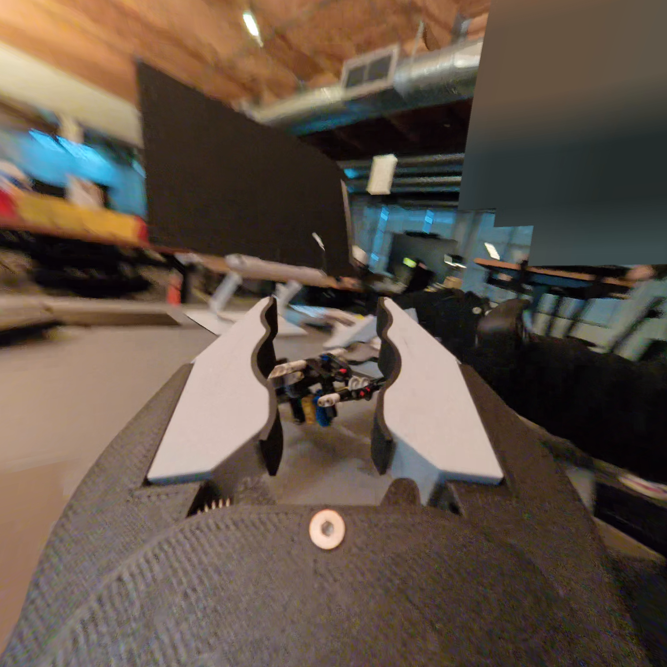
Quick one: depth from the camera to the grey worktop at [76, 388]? approximately 29.0 cm
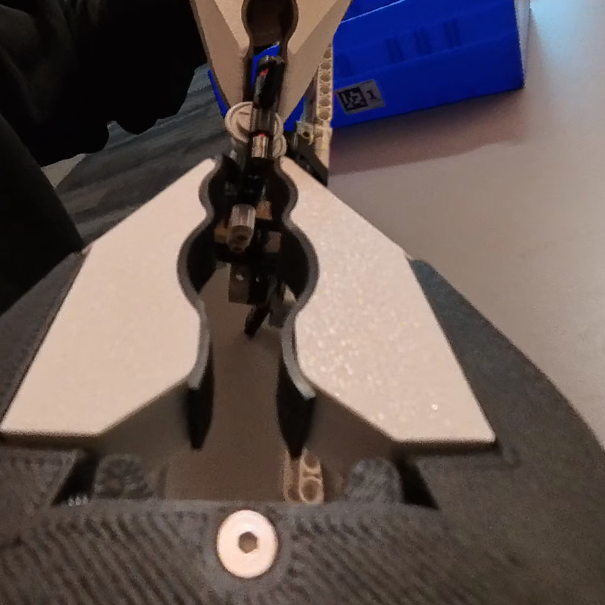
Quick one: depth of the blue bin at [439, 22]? approximately 36.0 cm
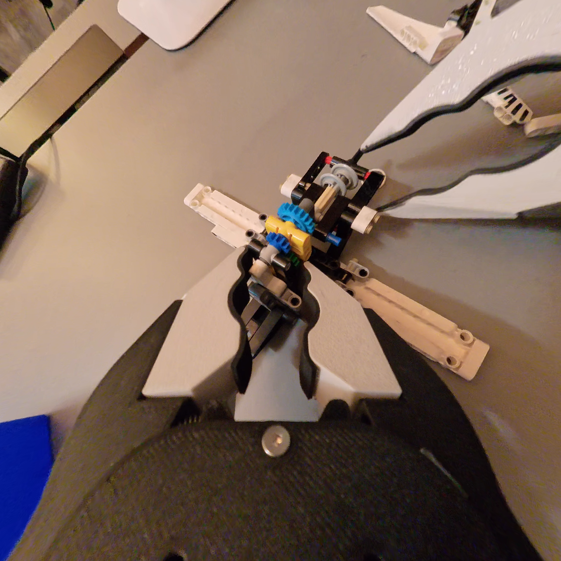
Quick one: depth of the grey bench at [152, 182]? approximately 23.0 cm
